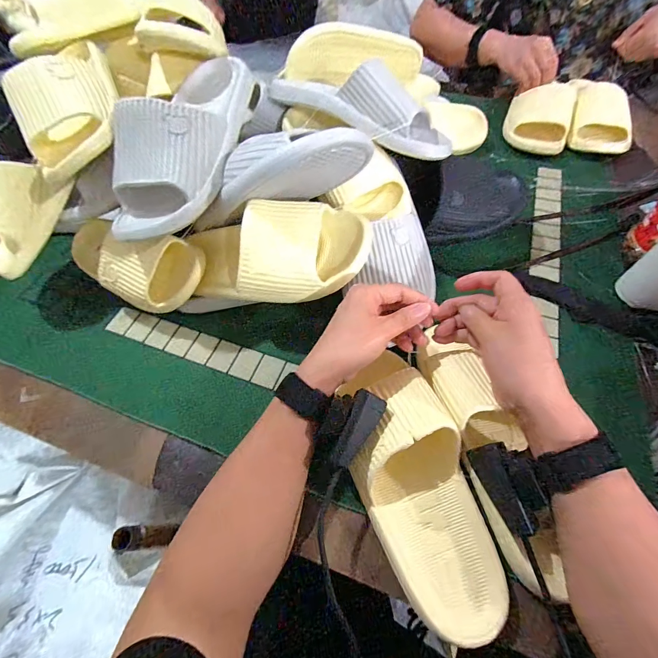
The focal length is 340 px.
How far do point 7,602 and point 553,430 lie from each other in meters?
0.70

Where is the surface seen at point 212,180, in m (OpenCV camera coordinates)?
(-0.126, -0.161, 0.372)

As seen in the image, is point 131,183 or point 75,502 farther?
point 75,502

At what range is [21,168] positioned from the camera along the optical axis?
38.4 cm

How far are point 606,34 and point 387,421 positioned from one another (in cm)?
89.2

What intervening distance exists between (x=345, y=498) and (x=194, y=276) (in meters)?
0.30

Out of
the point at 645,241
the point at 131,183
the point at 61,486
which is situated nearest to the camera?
the point at 131,183

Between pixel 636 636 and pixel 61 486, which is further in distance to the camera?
pixel 61 486

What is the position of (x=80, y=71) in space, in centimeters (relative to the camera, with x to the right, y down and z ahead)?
(-28.0, -29.0, 38.7)

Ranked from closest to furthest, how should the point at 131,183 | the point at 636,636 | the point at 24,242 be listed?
the point at 636,636 → the point at 131,183 → the point at 24,242

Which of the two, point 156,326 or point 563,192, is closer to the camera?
point 156,326

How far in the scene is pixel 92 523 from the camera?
521 millimetres

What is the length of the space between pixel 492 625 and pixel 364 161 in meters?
0.42

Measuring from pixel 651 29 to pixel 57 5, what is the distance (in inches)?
42.23

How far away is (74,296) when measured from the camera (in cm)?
48.2

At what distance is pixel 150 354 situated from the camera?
0.43 meters

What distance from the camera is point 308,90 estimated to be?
452 mm

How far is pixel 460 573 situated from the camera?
289 millimetres

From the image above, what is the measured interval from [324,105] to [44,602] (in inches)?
30.29

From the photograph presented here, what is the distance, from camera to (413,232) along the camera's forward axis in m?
0.41

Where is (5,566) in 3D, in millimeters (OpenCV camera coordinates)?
(-445, 326, 471)

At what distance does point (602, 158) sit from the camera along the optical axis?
0.62m

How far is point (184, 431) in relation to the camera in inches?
14.89
